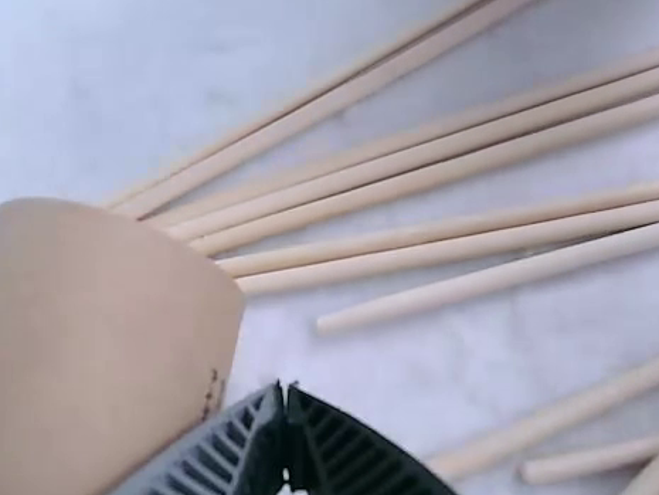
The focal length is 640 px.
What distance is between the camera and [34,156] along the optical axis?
19.6 cm

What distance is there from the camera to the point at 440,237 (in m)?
0.174

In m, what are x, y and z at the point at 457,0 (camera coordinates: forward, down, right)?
(0.204, -0.077, 0.040)

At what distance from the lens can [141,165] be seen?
0.192 m

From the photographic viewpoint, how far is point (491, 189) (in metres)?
0.181

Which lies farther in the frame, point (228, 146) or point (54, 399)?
point (228, 146)

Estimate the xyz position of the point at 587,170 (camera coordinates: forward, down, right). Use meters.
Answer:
(0.181, -0.021, 0.072)

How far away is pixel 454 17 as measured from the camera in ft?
0.667

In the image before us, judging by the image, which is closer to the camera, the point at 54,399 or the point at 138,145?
the point at 54,399

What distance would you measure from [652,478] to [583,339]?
0.036 m

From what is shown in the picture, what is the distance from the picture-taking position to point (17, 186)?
0.193 m

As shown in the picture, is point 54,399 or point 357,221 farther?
point 357,221

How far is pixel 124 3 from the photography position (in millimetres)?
217

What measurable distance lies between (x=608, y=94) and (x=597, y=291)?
0.059 m

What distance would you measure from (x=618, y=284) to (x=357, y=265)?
69 millimetres

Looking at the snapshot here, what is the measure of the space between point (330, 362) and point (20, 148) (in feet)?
0.383

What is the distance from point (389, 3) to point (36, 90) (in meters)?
0.115

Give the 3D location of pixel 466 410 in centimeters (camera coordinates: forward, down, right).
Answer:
(15.9, 4.1, 3.4)

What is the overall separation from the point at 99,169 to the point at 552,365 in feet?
0.457

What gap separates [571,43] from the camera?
0.197 meters

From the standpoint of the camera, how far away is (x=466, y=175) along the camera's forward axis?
182 mm
